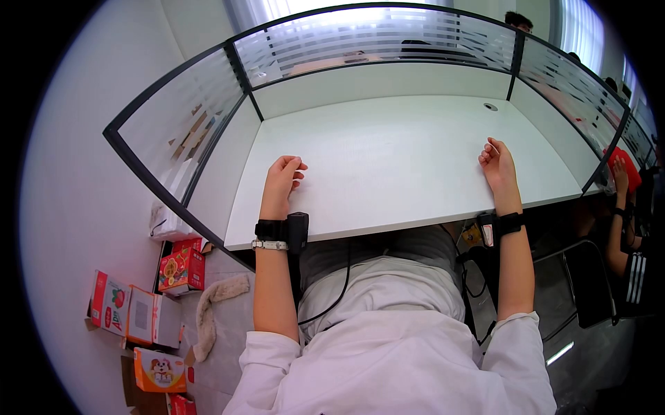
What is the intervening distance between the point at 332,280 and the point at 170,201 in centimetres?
36.2

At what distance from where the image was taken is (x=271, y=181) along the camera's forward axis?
37.4 cm

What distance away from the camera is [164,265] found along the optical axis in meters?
1.17

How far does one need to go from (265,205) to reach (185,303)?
1.51 metres

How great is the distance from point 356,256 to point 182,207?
1.280 ft

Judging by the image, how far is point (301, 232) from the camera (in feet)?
1.16

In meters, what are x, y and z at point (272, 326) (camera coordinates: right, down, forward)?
(-0.122, 0.177, 0.318)

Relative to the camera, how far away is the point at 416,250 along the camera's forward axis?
1.611 feet

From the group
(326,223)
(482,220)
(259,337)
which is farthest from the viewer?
(326,223)

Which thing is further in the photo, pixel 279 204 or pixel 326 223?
pixel 326 223

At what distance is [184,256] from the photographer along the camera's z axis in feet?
3.80

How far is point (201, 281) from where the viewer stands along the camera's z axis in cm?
119.8

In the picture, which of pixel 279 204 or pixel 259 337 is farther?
pixel 279 204

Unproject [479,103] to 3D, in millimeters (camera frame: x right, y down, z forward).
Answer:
(509, -448, 592)

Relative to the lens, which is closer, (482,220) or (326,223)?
(482,220)

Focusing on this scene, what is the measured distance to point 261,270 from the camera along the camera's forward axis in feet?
1.11

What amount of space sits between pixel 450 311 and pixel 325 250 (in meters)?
0.33

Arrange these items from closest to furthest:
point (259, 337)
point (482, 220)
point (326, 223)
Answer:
point (259, 337) → point (482, 220) → point (326, 223)

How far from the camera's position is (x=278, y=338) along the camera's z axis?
0.30m

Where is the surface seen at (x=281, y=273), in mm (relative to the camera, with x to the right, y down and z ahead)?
(-108, 89, 349)

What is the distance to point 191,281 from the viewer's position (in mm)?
1098

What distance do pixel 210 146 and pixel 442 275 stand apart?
0.60 m

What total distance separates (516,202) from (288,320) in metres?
0.48
